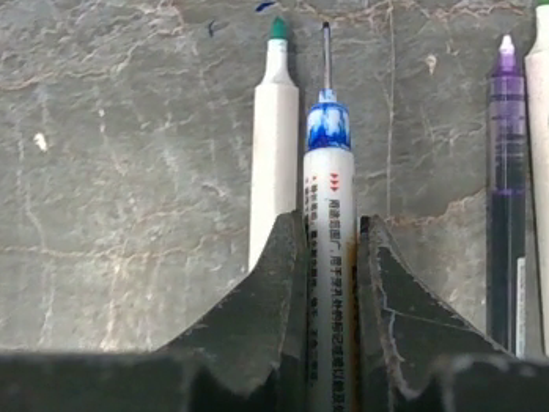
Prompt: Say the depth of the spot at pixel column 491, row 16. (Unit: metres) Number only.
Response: 0.190

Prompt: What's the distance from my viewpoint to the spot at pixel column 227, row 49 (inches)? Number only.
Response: 7.9

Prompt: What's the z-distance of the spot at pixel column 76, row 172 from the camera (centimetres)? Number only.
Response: 21.0

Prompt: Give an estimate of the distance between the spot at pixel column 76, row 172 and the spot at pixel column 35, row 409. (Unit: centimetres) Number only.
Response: 18.2

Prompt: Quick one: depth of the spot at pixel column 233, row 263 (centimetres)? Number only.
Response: 20.4

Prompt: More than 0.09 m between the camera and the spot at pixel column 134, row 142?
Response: yes

